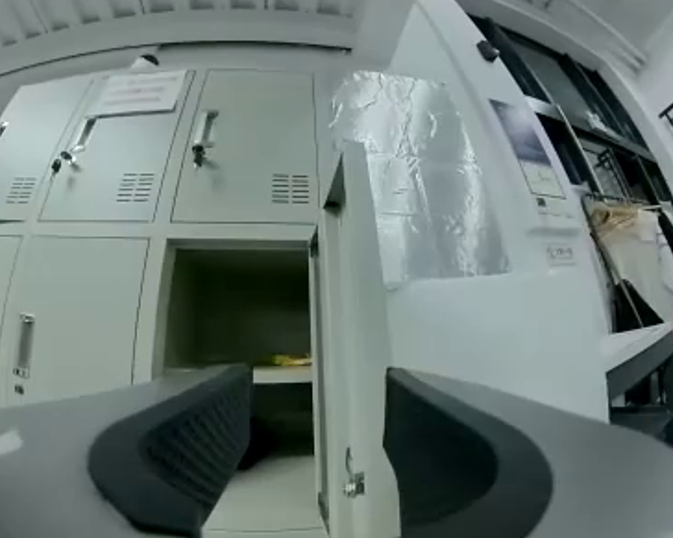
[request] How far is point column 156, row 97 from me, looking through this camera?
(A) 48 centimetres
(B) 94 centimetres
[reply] A
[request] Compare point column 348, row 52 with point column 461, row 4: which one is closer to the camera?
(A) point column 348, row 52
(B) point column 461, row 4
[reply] A
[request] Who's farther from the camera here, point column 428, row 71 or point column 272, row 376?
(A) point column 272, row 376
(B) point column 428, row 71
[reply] B
